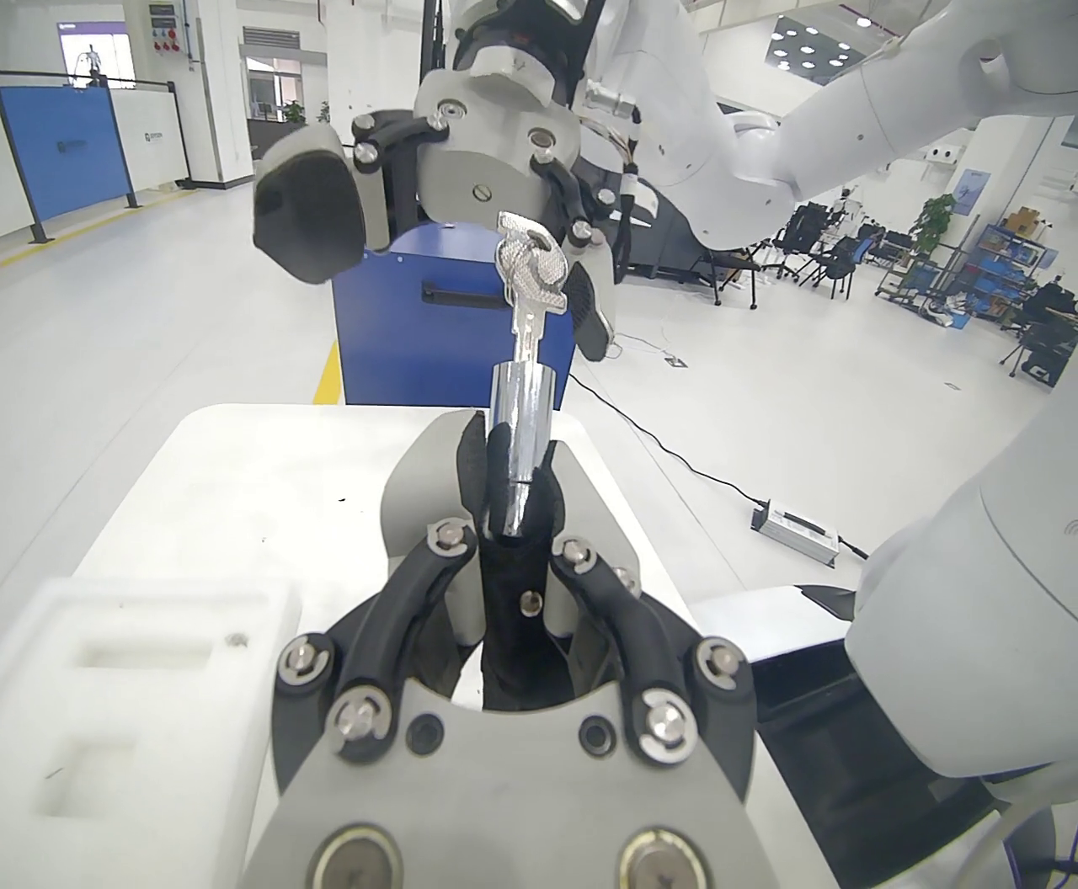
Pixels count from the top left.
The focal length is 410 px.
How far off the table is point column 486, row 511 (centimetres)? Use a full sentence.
Relative to the table, the height of point column 486, row 511 is 27.7 cm.

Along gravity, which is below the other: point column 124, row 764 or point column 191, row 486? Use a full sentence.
Of point column 124, row 764 and point column 191, row 486, point column 191, row 486 is lower.

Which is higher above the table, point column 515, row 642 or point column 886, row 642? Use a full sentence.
The one that's higher is point column 515, row 642.

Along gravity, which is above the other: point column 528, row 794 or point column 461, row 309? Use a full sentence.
Of point column 528, row 794 and point column 461, row 309, point column 528, row 794 is higher.

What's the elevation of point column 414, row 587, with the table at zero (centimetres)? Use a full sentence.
Measured up from the table, point column 414, row 587 is at 28.5 cm.

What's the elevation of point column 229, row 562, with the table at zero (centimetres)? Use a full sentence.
Relative to the table, the height of point column 229, row 562 is 0.0 cm.

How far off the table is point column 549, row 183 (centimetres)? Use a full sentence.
Point column 549, row 183 is 34.9 cm above the table.

